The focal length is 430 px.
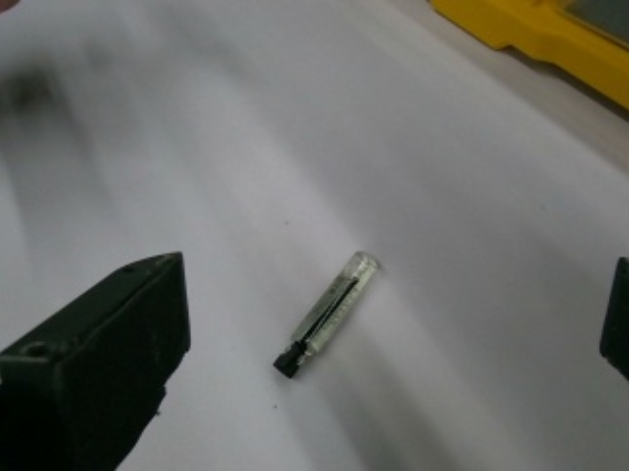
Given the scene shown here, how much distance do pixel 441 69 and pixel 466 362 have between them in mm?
149

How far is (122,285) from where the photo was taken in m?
0.077

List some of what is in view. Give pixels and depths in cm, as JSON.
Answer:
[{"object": "flat-lying vial", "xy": [329, 313], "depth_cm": 15.7}]

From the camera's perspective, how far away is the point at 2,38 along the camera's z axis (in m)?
0.325

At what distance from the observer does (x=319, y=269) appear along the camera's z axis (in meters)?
0.173

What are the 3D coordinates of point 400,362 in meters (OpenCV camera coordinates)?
(0.030, 0.045, 0.148)

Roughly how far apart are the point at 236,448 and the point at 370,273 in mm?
77

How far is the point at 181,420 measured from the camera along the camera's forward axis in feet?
0.511

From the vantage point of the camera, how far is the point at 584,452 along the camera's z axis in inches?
4.79

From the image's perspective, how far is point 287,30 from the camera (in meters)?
0.260

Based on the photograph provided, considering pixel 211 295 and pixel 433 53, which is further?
pixel 433 53

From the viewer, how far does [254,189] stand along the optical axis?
0.663 ft

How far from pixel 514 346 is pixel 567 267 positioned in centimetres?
3.7

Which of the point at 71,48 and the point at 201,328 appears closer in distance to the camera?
the point at 201,328

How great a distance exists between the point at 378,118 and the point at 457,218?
0.068 m

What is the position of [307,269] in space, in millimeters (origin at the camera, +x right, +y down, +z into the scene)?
(-2, 14, 175)

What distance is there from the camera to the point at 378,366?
14.9 cm
